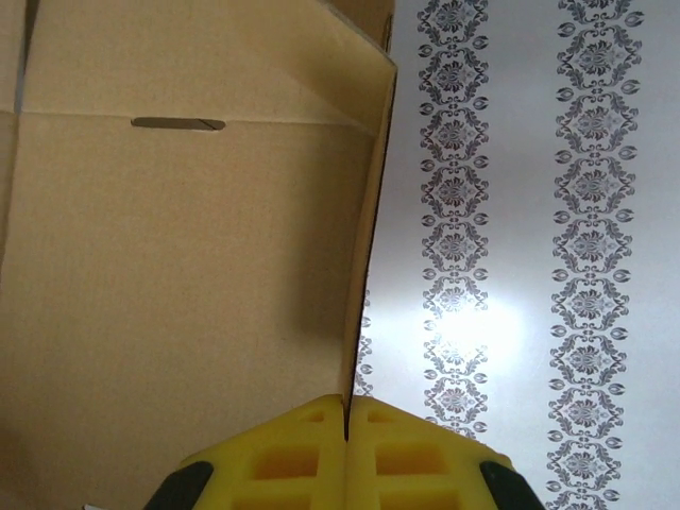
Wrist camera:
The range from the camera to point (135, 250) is 6 in.
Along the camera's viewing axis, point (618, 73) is 15 in out.
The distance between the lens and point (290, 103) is 5 in.
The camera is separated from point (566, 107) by 16 in.
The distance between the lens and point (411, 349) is 19 in.
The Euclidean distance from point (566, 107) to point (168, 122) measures 16 in.
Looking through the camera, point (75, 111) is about 6 in away.
